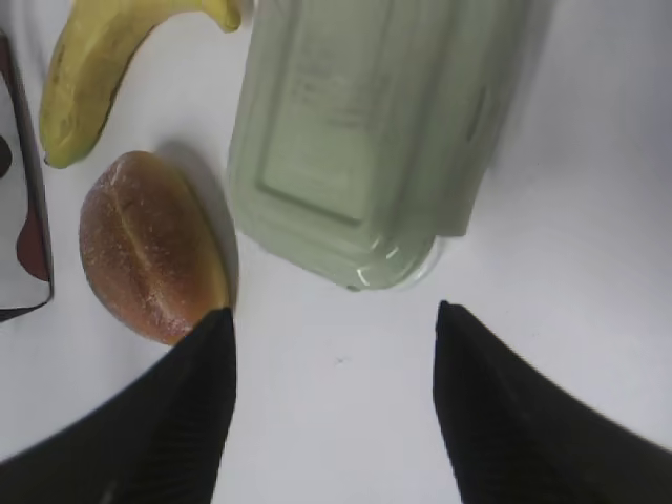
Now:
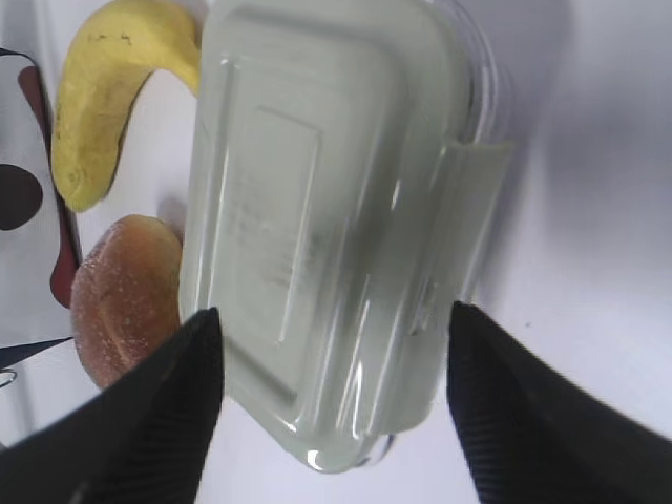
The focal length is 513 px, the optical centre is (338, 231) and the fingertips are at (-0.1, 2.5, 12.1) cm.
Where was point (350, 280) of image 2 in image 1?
[418, 106]
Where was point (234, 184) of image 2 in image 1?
[302, 51]
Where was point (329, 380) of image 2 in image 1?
[395, 196]
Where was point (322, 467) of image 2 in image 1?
[372, 283]
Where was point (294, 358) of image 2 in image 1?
[361, 190]
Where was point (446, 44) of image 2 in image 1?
out of view
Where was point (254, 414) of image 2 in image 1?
[303, 262]
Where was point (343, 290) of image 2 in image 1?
[412, 116]
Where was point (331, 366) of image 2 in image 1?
[398, 184]
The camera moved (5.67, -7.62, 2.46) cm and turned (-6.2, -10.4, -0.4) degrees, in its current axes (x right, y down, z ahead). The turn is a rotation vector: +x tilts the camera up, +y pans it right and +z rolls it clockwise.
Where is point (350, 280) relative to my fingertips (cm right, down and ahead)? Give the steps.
Match in image 1: (418, 106)
Lens distortion: small
With the camera's turn undone = (418, 106) rotated by (6.2, 10.4, 0.4) degrees = (523, 39)
Parallax in y = 39 − 280 = -241 px
Pixels from centre = 39 − 231 = -192 px
Depth = (focal length × move down − pixels from centre × move ahead) / parallax = (513 × (-7.62) − (-192) × 2.46) / (-241) = (-3909.06 − (-472.32)) / (-241) = -3436.74 / (-241) = 14.3 cm
Right of the camera = (x − centre x) × depth / focal length = (350 − 338) × 14.3 / 513 = 0.3 cm
Down from the camera = (y − centre y) × depth / focal length = (280 − 231) × 14.3 / 513 = 1.4 cm
Offset = (right, down, depth) − fingertips = (0.3, 1.4, 14.3) − (-0.1, 2.5, 12.1) = (0.4, -1.1, 2.2) cm
If I closed now, would that point be between the fingertips? no
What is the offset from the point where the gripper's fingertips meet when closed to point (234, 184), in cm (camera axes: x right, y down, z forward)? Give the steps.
Match in image 1: (302, 51)
Lens distortion: small
With the camera's turn undone = (302, 51) rotated by (6.2, 10.4, 0.4) degrees = (398, -15)
Parallax in y = -15 − 184 = -199 px
Pixels from centre = -15 − 231 = -246 px
Depth = (focal length × move down − pixels from centre × move ahead) / parallax = (513 × (-7.62) − (-246) × 2.46) / (-199) = (-3909.06 − (-605.16)) / (-199) = -3303.9 / (-199) = 16.6 cm
Right of the camera = (x − centre x) × depth / focal length = (234 − 338) × 16.6 / 513 = -3.4 cm
Down from the camera = (y − centre y) × depth / focal length = (184 − 231) × 16.6 / 513 = -1.5 cm
Offset = (right, down, depth) − fingertips = (-3.4, -1.5, 16.6) − (-0.1, 2.5, 12.1) = (-3.3, -4.0, 4.5) cm
If I closed now, would that point be between the fingertips? no
